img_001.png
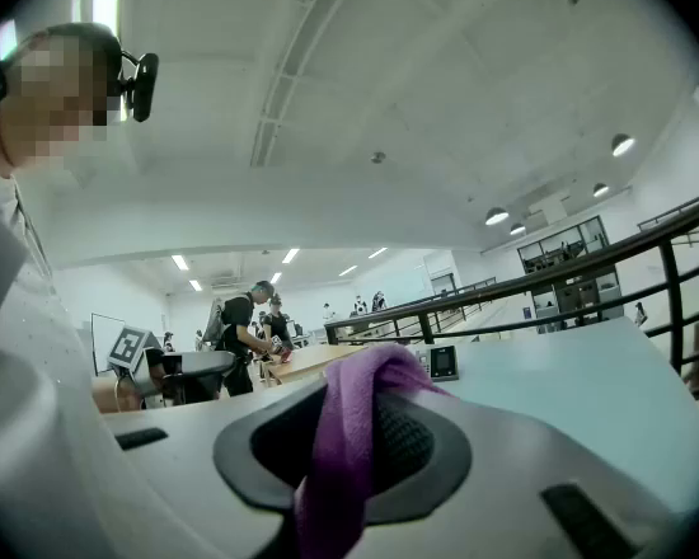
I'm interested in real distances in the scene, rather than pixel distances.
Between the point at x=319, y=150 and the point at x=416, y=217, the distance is 7.4 feet.
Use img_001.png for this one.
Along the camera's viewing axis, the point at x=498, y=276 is 17.7 feet out.
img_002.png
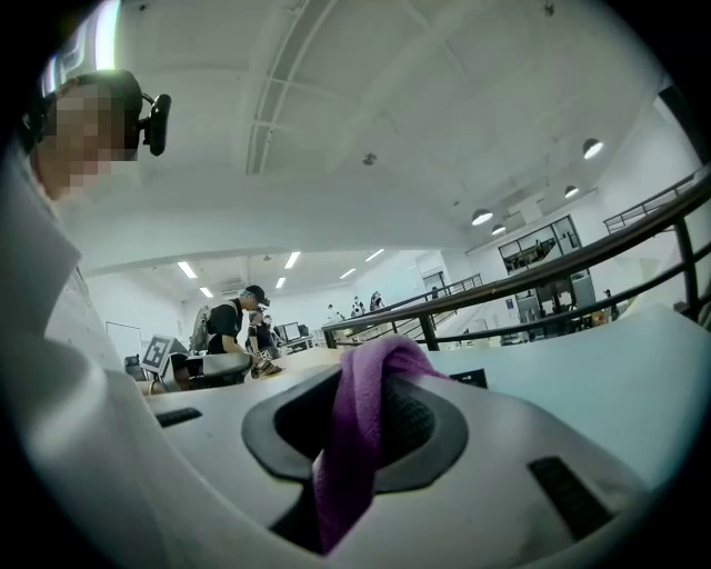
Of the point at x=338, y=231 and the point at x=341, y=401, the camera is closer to the point at x=341, y=401.
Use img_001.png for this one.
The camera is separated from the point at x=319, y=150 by 7.9 feet.
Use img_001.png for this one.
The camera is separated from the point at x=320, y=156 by 8.2 feet.
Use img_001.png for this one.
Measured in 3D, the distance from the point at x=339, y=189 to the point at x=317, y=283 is 12.3 feet.
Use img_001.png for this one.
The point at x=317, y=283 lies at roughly 20.3 feet from the camera.
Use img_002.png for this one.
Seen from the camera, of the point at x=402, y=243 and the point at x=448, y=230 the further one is the point at x=448, y=230.
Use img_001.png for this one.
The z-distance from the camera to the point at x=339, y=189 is 9.5 feet.
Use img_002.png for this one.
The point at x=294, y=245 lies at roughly 6.9 feet from the camera.
